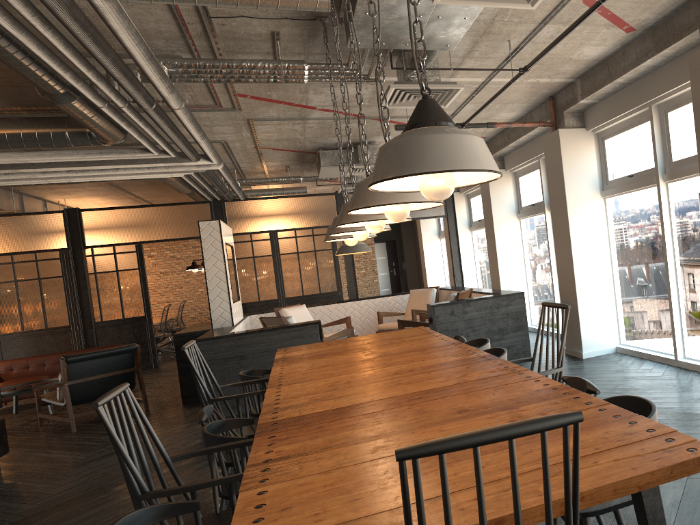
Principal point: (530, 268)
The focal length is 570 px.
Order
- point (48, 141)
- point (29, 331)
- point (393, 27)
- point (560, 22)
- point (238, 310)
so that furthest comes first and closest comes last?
point (29, 331) → point (238, 310) → point (48, 141) → point (560, 22) → point (393, 27)

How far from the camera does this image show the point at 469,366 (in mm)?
2873

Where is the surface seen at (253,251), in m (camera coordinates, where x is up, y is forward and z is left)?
(0.32, 10.58, 5.16)

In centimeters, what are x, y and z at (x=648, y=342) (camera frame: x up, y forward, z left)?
(-82, 631, -131)

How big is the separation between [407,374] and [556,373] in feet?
2.52

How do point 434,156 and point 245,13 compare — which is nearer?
point 434,156

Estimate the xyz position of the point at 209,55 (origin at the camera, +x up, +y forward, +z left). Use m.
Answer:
(1.63, 4.37, 2.47)

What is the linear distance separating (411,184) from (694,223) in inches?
163

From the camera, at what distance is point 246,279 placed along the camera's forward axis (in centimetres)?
1055

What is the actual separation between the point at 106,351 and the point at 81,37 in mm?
4415

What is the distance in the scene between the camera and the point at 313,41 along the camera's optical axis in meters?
4.33

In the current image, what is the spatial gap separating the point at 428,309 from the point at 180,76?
3.43m

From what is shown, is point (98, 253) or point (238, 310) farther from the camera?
point (98, 253)

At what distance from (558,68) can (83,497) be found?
519 cm

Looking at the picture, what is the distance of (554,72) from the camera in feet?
19.0

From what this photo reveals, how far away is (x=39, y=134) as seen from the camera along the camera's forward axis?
16.5 feet

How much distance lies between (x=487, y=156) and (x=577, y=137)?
5.33 metres

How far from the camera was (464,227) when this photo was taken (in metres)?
11.9

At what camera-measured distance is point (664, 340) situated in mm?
6014

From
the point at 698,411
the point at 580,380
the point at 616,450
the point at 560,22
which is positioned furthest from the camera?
the point at 560,22

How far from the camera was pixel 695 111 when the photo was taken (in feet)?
14.3

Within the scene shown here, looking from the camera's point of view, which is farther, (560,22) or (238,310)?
(238,310)

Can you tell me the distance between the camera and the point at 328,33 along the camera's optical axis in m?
4.22
